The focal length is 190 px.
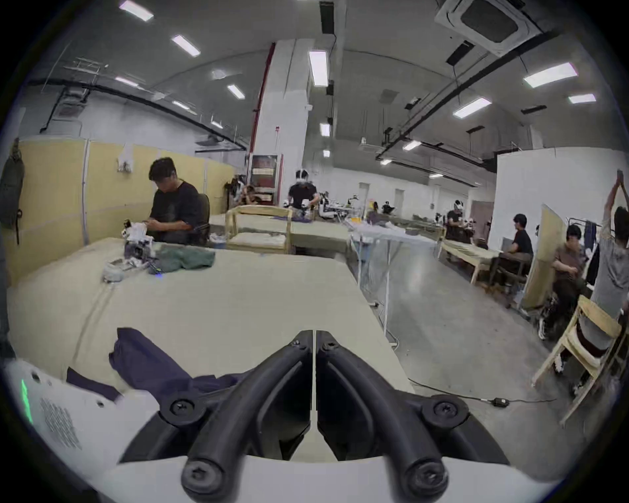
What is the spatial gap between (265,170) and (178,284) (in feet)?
11.702

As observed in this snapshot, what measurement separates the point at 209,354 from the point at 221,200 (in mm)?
3372

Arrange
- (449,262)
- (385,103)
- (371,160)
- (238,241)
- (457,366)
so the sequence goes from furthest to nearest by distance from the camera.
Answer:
(371,160)
(385,103)
(449,262)
(238,241)
(457,366)

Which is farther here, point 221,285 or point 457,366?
point 457,366

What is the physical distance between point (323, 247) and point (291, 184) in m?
2.639

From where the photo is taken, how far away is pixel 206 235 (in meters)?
1.536

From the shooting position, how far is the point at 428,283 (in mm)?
2296

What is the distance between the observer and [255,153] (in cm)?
360.2

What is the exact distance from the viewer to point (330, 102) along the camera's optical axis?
20.442 ft

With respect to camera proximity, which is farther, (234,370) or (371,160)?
(371,160)

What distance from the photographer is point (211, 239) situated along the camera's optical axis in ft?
5.753

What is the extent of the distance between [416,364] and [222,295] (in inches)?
45.59

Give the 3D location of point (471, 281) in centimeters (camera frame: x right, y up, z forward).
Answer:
(256.2, -49.2, 235.6)

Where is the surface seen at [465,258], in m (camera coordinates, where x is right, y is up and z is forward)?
(2.585, -0.118, 2.539)

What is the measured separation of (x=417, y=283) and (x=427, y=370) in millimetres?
1581

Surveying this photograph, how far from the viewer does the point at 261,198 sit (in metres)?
3.745

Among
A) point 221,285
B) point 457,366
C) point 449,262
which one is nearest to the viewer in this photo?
point 221,285

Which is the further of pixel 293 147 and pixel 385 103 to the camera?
pixel 385 103

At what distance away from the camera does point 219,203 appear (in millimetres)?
3081

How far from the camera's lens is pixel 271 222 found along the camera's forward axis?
7.423 feet

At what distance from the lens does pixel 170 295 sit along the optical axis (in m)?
0.517

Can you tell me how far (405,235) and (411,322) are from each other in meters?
0.923

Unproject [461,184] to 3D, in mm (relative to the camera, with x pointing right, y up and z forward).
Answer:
(7792, 3564, 7574)
